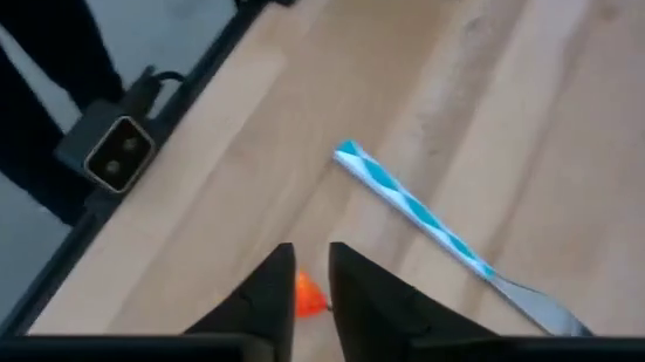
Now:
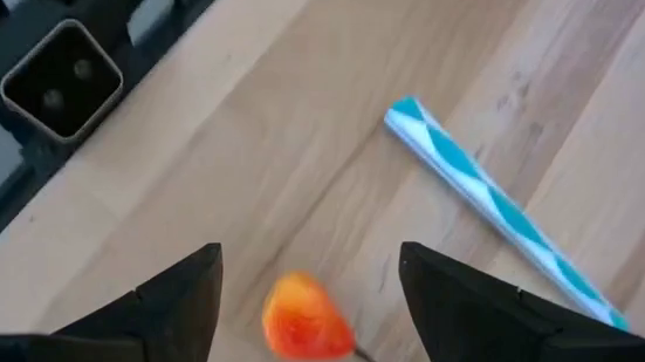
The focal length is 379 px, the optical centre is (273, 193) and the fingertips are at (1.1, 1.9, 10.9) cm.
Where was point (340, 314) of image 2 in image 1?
[315, 285]
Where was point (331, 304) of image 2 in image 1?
[308, 279]
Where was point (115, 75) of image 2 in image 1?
[148, 145]
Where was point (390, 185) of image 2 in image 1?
[342, 201]
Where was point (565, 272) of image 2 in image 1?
[454, 244]
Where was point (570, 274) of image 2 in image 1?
[457, 245]
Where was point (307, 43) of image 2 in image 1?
[279, 106]
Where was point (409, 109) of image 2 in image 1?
[348, 149]
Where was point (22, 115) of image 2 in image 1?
[95, 180]
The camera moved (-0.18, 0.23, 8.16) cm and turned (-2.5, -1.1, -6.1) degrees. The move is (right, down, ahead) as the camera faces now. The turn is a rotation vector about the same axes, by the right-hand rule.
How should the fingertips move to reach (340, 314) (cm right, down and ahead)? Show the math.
In image 1: (315, 285)
Lens distortion: small
Corrected for the turn = (315, 285) rotated by (2.5, 1.1, 6.1) degrees = (313, 272)
Shift in y = 272 - 314 = -42 px
Pixels from centre = 272 - 193 = 79 px
Depth = (focal length * move down - pixels from centre * move ahead) / shift = (379 * 0.23 - 79 * 8.16) / (-42) = (87.17 - 644.64) / (-42) = -557.47 / (-42) = 13.3 cm
Right of the camera = (x - centre x) * depth / focal length = (340 - 273) * 13.3 / 379 = 2.4 cm
Down from the camera = (y - centre y) * depth / focal length = (314 - 193) * 13.3 / 379 = 4.2 cm
From the fingertips = (right, down, depth) - fingertips = (2.4, 4.2, 13.3) - (1.1, 1.9, 10.9) = (1.3, 2.3, 2.4) cm
If I closed now, would that point be between the fingertips? no
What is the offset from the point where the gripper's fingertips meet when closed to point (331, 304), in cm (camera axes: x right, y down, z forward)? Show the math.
In image 1: (308, 279)
Lens distortion: small
Corrected for the turn = (308, 279) rotated by (2.5, 1.1, 6.1) degrees = (307, 266)
Shift in y = 266 - 304 = -38 px
Pixels from centre = 266 - 193 = 73 px
Depth = (focal length * move down - pixels from centre * move ahead) / shift = (379 * 0.23 - 73 * 8.16) / (-38) = (87.17 - 595.68) / (-38) = -508.51 / (-38) = 13.4 cm
Right of the camera = (x - centre x) * depth / focal length = (331 - 273) * 13.4 / 379 = 2.1 cm
Down from the camera = (y - centre y) * depth / focal length = (304 - 193) * 13.4 / 379 = 3.9 cm
From the fingertips = (right, down, depth) - fingertips = (2.1, 3.9, 13.4) - (1.1, 1.9, 10.9) = (1.0, 2.0, 2.5) cm
If I closed now, would that point be between the fingertips? no
